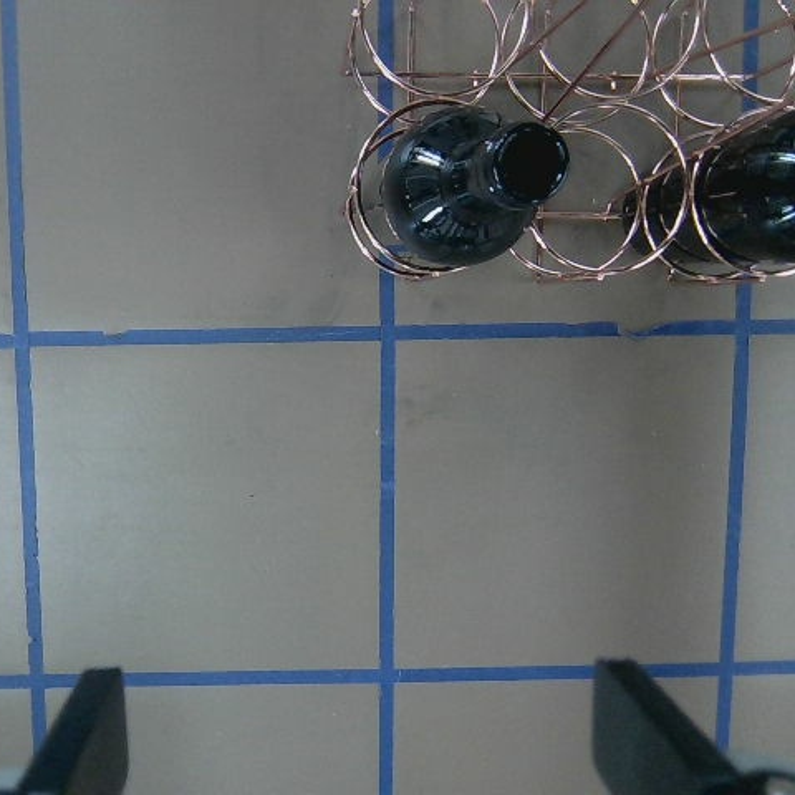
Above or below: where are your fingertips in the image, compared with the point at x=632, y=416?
below

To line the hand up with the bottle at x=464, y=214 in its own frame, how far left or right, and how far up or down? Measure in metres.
right: 0.060 m; up: 0.117 m

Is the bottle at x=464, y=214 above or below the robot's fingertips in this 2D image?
above

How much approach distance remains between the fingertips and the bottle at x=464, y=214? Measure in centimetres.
18.6 cm

